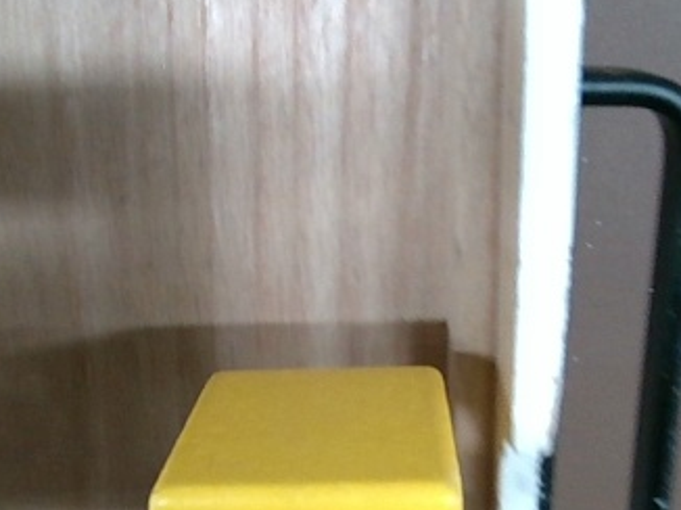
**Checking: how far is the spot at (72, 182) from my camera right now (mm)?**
192mm

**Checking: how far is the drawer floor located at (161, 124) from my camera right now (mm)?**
185mm

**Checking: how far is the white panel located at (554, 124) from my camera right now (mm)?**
156mm

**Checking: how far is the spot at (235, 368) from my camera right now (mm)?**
192mm

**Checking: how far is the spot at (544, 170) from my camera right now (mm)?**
161mm

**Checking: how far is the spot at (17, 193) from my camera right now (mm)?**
192mm

